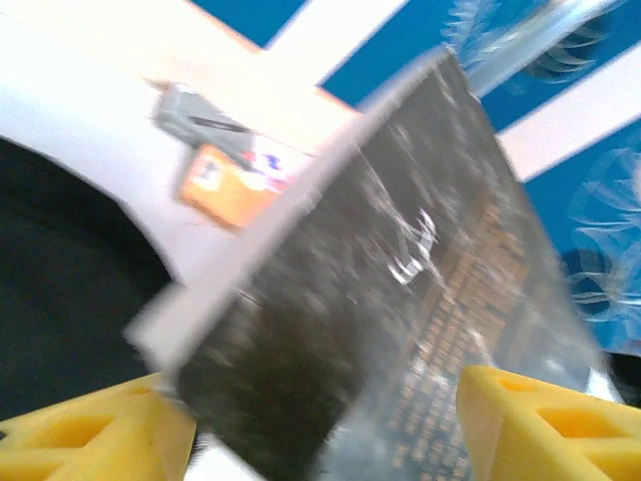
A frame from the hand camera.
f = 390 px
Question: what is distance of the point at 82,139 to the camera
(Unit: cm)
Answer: Somewhere near 44.3 cm.

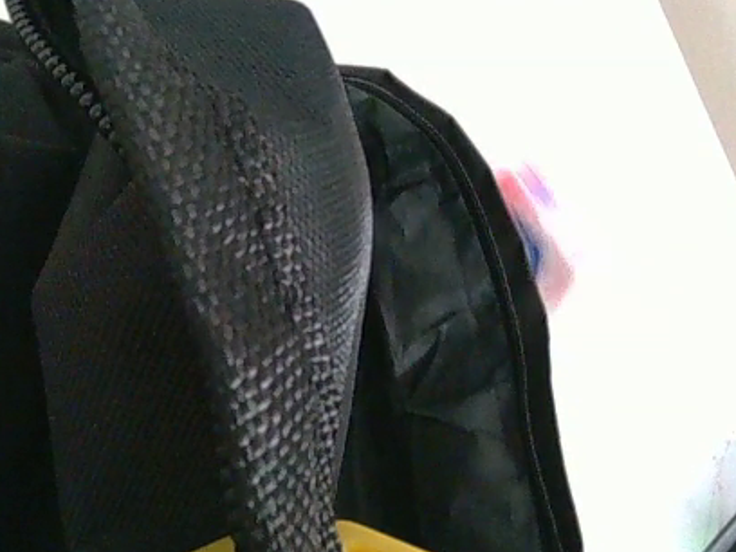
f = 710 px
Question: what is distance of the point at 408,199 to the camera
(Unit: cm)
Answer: Somewhere near 29.4 cm.

